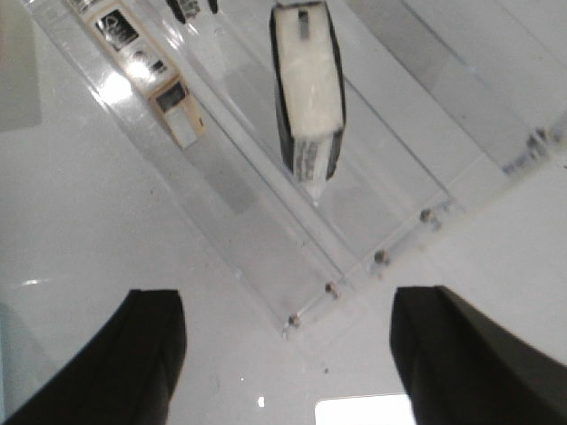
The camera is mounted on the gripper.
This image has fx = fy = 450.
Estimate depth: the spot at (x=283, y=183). 32.0 centimetres
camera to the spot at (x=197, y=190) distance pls 31.8 centimetres
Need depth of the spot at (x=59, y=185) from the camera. 31.7 centimetres
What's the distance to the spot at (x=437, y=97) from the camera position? 33.2 centimetres
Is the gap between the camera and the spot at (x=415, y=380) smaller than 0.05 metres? nope
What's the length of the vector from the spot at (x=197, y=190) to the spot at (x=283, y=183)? 6.2 centimetres
